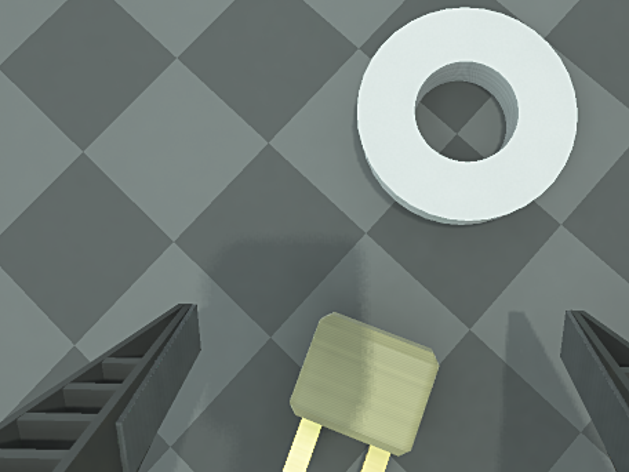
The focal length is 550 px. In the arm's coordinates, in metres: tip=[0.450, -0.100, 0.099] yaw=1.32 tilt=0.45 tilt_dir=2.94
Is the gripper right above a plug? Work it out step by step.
Plug: pixel (360, 395)
Going straight down, the gripper lands at: (384, 312)
Error right in the image ≈ -0.007 m
Error up in the image ≈ -0.022 m
Image right, in the arm's axes = (cos(yaw), sin(yaw)) = (cos(1.32), sin(1.32)) = (0.248, 0.969)
Image up, in the arm's axes = (-sin(yaw), cos(yaw)) = (-0.969, 0.248)
Move = error right × image right + error up × image up = -0.007 × (0.248, 0.969) + (-0.022) × (-0.969, 0.248) = (0.020, -0.012) m
Target = tip + move = (0.450, -0.100) + (0.020, -0.012) = (0.470, -0.112) m
Length of the move = √(0.020² + (-0.012)²) = 0.023 m
Lined up (within 0.02 m)? 0.023 ≥ 0.02, so no
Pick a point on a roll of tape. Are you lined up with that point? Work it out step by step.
Roll of tape: pixel (491, 66)
Going straight down, the gripper lands at: (384, 312)
Error right in the image ≈ 0.033 m
Error up in the image ≈ 0.077 m
Image right, in the arm's axes = (cos(yaw), sin(yaw)) = (cos(1.32), sin(1.32)) = (0.248, 0.969)
Image up, in the arm's axes = (-sin(yaw), cos(yaw)) = (-0.969, 0.248)
Move = error right × image right + error up × image up = 0.033 × (0.248, 0.969) + 0.077 × (-0.969, 0.248) = (-0.066, 0.051) m
Target = tip + move = (0.450, -0.100) + (-0.066, 0.051) = (0.384, -0.049) m
Length of the move = √((-0.066)² + 0.051²) = 0.083 m
Lined up (within 0.02 m)? 0.083 ≥ 0.02, so no
